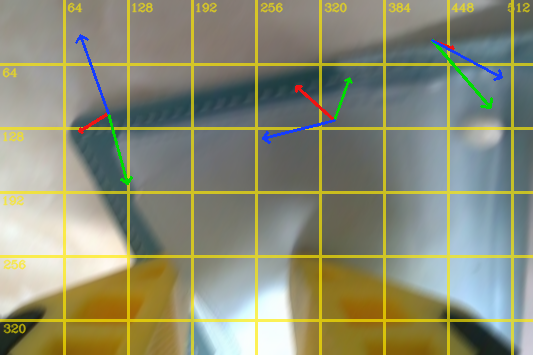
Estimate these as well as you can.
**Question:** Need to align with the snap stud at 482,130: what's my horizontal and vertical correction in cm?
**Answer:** right by 4.2 and up by 4.3

